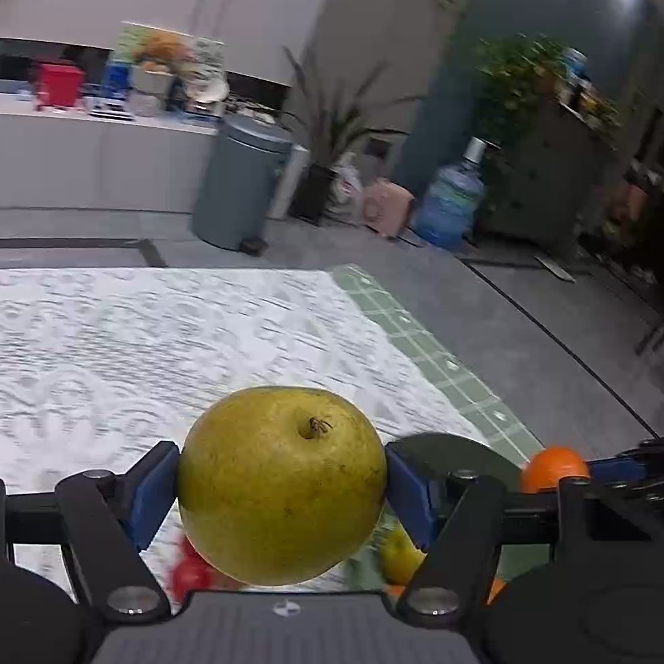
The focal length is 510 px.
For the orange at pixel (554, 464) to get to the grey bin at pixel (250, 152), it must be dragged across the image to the left.
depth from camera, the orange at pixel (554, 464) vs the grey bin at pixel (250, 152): closer
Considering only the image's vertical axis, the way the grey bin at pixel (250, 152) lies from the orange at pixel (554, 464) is up.
